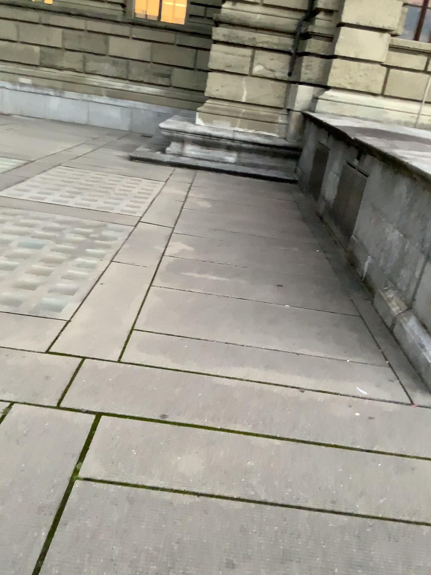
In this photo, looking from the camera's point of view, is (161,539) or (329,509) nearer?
(161,539)

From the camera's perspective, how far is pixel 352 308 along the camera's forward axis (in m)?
3.92

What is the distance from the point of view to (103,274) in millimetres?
3781

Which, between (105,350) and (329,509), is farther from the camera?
(105,350)

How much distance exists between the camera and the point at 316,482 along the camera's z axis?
204cm

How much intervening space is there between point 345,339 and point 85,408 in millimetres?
1900

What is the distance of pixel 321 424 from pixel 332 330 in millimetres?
1162

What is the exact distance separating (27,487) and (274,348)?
173cm

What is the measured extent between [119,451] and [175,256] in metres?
2.56

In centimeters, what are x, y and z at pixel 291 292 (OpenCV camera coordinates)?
(65, 9, 402)

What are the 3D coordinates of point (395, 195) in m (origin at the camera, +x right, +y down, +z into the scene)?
(1.51, -0.72, 3.99)

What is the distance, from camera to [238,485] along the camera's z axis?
197 centimetres

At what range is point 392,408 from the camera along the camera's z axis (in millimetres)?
2623

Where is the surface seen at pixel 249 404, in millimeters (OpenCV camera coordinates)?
(180, 643, 2488)

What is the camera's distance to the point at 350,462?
7.17ft

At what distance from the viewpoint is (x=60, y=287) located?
345 cm

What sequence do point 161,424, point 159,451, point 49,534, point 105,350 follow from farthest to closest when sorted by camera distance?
point 105,350
point 161,424
point 159,451
point 49,534

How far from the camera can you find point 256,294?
3.86m

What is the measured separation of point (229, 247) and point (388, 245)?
1.59 m

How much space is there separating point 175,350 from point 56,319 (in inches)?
31.3

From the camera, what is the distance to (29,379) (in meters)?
2.41

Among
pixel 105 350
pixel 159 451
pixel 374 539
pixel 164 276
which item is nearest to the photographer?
pixel 374 539

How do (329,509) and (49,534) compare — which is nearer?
(49,534)
